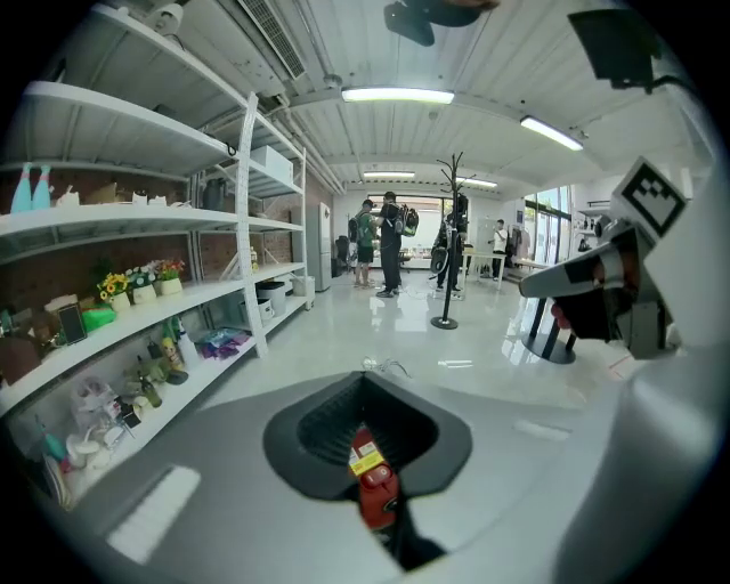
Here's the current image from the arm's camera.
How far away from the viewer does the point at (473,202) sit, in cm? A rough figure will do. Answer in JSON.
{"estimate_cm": 450}
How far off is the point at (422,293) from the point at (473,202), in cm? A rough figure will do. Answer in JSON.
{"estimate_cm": 410}
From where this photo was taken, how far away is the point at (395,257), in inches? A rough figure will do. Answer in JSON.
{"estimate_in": 98}
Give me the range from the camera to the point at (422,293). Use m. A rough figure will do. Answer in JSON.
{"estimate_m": 2.81}
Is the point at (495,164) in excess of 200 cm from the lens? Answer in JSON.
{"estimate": true}
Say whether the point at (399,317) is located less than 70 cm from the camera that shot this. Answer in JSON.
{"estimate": false}
